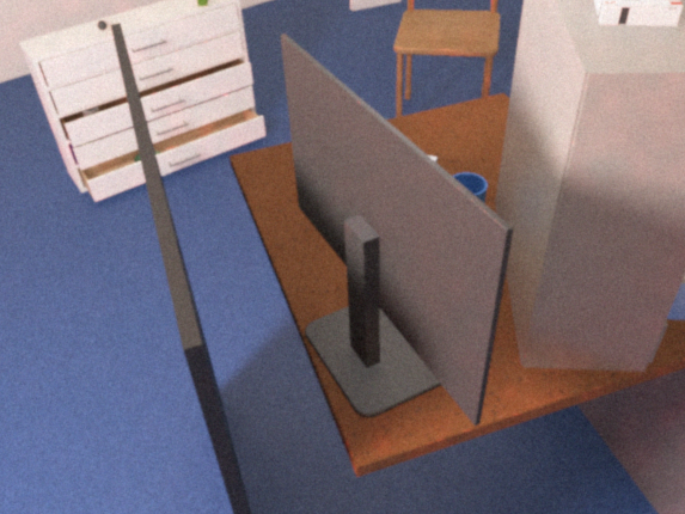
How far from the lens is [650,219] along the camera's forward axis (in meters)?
0.874

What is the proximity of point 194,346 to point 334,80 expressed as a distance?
39.8cm

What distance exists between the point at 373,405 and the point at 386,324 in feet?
0.553

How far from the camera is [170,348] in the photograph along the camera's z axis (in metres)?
2.285

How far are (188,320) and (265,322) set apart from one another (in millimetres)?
1658

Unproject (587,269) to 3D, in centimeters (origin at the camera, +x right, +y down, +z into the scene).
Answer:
(33.8, 1.7, 93.9)

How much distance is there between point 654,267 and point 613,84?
0.974 feet

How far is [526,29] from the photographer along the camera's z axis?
1.094m

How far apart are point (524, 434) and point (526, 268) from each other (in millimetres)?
1087

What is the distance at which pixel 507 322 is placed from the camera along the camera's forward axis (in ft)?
3.814

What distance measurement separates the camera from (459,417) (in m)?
1.024

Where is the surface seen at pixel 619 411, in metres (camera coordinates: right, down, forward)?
(0.752, 0.420, 1.852)

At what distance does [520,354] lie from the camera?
3.601 feet

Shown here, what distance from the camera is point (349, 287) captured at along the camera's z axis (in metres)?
1.022

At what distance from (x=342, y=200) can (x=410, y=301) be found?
0.195 metres

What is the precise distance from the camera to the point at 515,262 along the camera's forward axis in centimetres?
115.5

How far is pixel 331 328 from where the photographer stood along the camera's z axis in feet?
3.785

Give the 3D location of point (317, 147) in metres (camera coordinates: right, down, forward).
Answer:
(-0.038, -0.165, 1.012)
